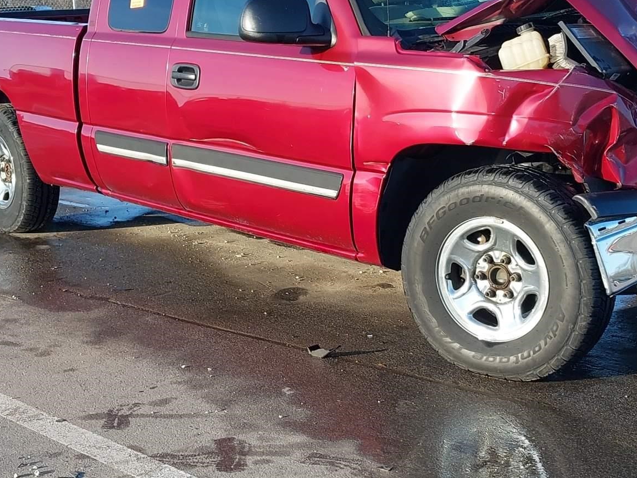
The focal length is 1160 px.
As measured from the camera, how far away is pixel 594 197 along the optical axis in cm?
427

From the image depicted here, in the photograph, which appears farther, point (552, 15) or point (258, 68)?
point (258, 68)

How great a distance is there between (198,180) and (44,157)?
161 centimetres

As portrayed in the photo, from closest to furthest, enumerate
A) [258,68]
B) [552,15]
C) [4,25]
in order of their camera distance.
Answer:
1. [552,15]
2. [258,68]
3. [4,25]

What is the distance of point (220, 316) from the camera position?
225 inches

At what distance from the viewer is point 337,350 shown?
5149 millimetres

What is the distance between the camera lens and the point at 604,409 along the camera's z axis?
14.3 feet

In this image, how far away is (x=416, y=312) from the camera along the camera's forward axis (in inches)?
190

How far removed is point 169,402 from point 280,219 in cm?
123

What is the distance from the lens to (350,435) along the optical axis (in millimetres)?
4160

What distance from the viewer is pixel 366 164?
16.2 ft

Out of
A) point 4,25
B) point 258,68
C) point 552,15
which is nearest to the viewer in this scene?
point 552,15

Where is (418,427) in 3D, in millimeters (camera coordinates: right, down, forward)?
(363, 684, 4212)

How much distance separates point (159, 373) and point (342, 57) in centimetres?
154

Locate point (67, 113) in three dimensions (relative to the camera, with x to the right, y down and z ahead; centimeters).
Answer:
(-143, -72, 667)

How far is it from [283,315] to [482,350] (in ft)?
4.47

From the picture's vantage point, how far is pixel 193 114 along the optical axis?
5726 millimetres

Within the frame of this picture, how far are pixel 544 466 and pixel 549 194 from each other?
1.03 m

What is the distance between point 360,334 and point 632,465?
1.78 m

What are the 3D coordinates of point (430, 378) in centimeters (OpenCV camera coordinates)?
(46, 57, 475)

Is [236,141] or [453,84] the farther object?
[236,141]

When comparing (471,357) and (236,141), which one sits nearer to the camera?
(471,357)

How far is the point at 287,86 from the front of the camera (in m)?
5.20
